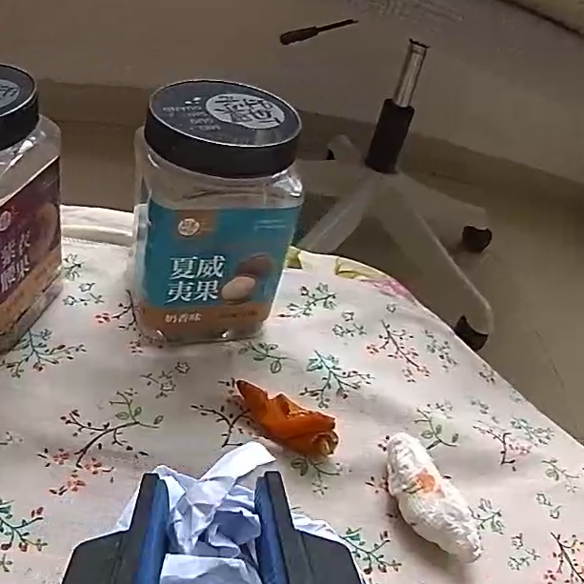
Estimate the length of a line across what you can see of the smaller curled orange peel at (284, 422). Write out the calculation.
True span ≈ 6.8 cm
Edge pixels: (239, 402), (337, 446)
Span in pixels = √((337 − 239)² + (446 − 402)²) = 107 px
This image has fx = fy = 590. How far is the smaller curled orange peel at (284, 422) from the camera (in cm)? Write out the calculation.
Depth = focal length × true span / span in pixels = 590 × 6.8 / 107 = 37.5 cm
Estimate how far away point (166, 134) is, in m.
0.310
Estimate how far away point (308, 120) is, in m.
1.202
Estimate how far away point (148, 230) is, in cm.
34.2
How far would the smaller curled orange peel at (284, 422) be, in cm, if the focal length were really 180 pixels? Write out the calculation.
Depth = focal length × true span / span in pixels = 180 × 6.8 / 107 = 11.4 cm
